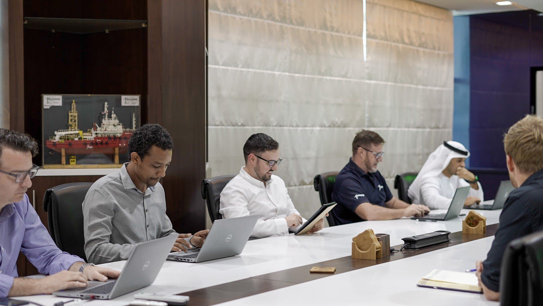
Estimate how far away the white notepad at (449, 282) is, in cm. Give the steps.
Edges: (418, 281), (481, 288)
Physical size ~ 22.1 cm
Size in pixels = sqrt((481 - 418)**2 + (288 - 281)**2) = 63 px
Focal length ~ 550 px
Depth = focal length * physical size / size in pixels = 550 * 22.1 / 63 = 192.9 cm
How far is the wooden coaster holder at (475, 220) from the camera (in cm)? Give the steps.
Edges: (474, 210), (474, 234)
Physical size ~ 13.8 cm
Size in pixels = 234 - 210 = 24 px
Depth = focal length * physical size / size in pixels = 550 * 13.8 / 24 = 316.2 cm
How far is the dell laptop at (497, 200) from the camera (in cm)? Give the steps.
Edges: (471, 208), (509, 180)
Physical size ~ 37.4 cm
Size in pixels = sqrt((509 - 471)**2 + (208 - 180)**2) = 47 px
Depth = focal length * physical size / size in pixels = 550 * 37.4 / 47 = 437.7 cm
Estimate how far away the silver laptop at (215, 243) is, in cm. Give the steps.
Edges: (167, 259), (258, 216)
Physical size ~ 43.1 cm
Size in pixels = sqrt((258 - 167)**2 + (259 - 216)**2) = 101 px
Depth = focal length * physical size / size in pixels = 550 * 43.1 / 101 = 234.7 cm
